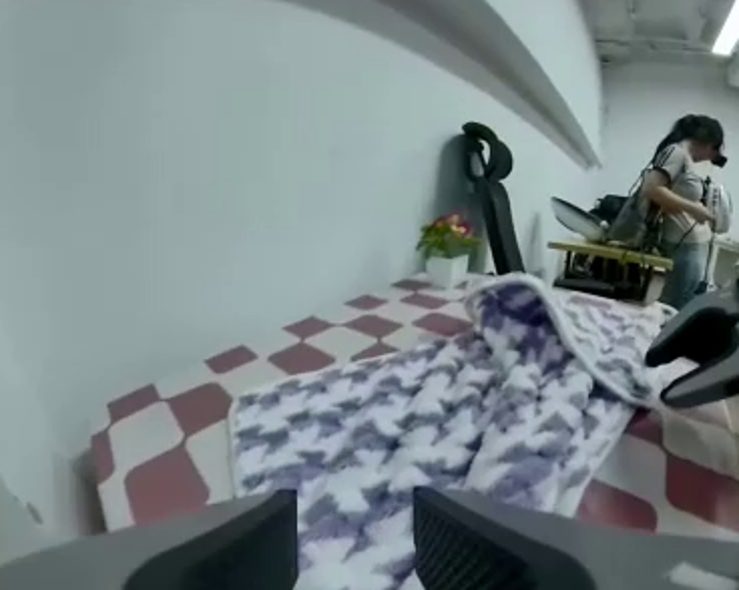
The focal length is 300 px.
Operator: What's the distance to the surface at (x=266, y=584) from the camera position?
Robot: around 5.9 cm
Operator: What's the distance to the surface at (x=139, y=552) from the camera position?
Robot: around 3.9 cm
Operator: What's the distance to the surface at (x=103, y=338) from the camera position?
Robot: around 38.0 cm
